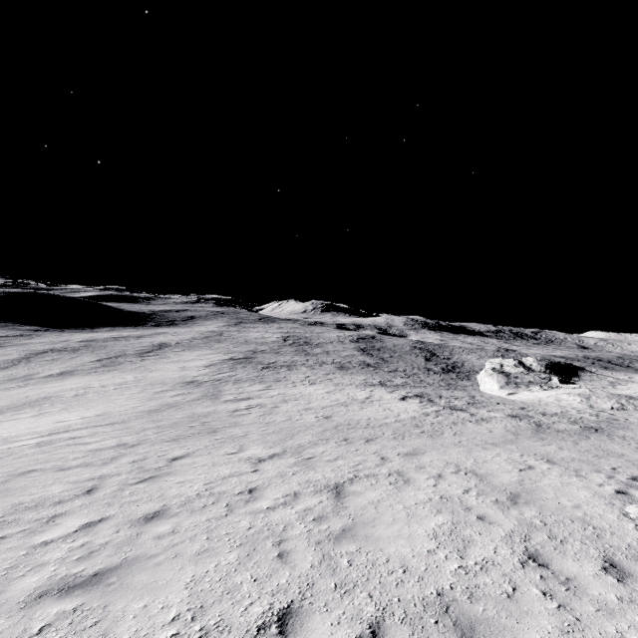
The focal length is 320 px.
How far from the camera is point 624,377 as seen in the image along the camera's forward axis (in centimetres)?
5972

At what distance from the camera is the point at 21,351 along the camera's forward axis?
188 ft

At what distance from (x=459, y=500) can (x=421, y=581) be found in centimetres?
319

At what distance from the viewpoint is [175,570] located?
502 cm

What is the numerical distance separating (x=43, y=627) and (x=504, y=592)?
239 inches

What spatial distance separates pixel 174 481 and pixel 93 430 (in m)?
9.41

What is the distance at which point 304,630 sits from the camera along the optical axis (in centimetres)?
389

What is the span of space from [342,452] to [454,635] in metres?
7.51

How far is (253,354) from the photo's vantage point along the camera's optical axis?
199 ft

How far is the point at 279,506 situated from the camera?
7.13 metres

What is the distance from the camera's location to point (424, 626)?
3918 millimetres

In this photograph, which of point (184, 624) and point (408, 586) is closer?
point (184, 624)

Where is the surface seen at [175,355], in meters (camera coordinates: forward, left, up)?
(56.75, 25.45, -6.47)

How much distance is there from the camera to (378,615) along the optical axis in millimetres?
4098

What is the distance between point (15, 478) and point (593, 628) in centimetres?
1303

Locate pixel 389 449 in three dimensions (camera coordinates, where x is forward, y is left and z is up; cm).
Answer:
(1160, -256, -473)

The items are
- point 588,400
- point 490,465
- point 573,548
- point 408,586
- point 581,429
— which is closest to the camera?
point 408,586

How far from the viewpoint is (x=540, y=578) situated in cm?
473

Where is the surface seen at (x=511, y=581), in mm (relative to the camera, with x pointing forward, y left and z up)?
(4676, -2827, -3850)

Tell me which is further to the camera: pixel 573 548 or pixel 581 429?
pixel 581 429

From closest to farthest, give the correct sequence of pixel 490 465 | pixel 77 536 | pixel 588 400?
pixel 77 536 < pixel 490 465 < pixel 588 400

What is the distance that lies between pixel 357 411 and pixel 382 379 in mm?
24995
